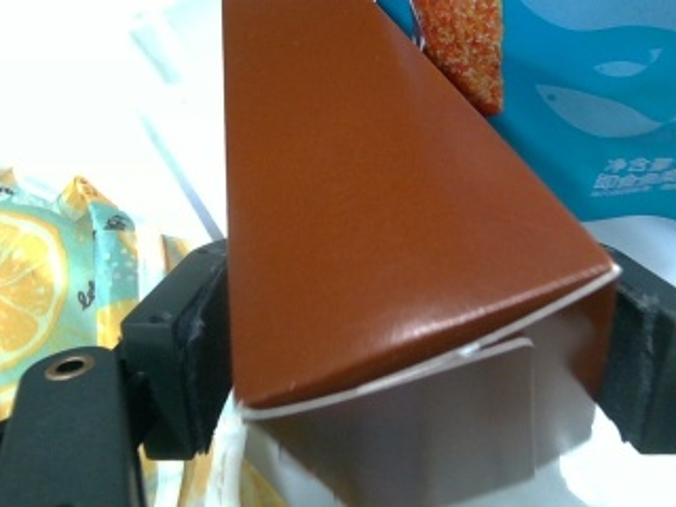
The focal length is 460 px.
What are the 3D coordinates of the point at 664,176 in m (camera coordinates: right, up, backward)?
(0.099, 0.023, -0.131)

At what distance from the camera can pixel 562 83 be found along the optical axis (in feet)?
0.380

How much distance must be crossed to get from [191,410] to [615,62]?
0.384 feet

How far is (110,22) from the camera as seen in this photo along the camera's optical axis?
306mm

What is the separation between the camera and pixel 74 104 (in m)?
0.270

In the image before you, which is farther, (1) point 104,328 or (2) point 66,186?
(2) point 66,186

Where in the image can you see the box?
[370, 212]

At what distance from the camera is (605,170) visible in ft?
0.431

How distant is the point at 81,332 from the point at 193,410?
3.28 inches

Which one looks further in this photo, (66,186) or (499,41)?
(66,186)

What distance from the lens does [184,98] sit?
0.245 metres

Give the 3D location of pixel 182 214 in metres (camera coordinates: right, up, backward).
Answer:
(-0.068, 0.017, -0.207)

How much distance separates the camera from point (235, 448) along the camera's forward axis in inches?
4.64

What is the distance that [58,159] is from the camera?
9.76 inches

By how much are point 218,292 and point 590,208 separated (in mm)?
127

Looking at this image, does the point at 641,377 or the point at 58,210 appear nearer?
the point at 641,377

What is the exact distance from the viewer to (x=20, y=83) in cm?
29.3

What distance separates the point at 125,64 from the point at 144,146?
0.077 m
